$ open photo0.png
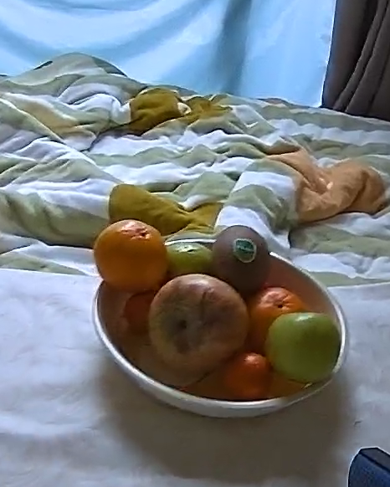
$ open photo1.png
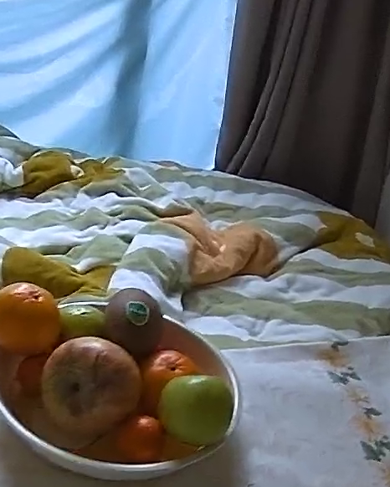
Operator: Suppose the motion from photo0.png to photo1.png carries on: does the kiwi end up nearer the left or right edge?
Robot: left
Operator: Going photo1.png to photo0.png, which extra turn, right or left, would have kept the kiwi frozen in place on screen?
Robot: right
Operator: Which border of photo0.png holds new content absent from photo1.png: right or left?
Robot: left
